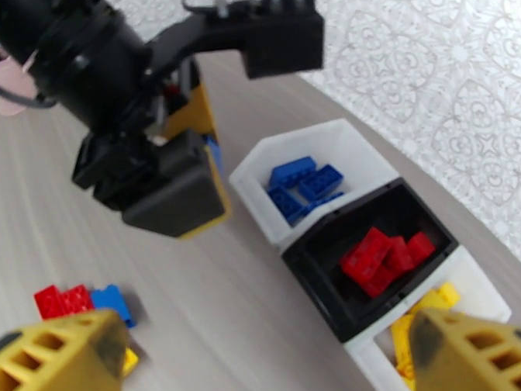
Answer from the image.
Along the image's horizontal axis, which side of the small blue brick at pixel column 314, row 188 do the jaws fall on?
A: left
B: right
Answer: A: left
Gripper needs to line up with the black bin at pixel column 391, row 209. Right or left?
A: left
B: right
Answer: B: right
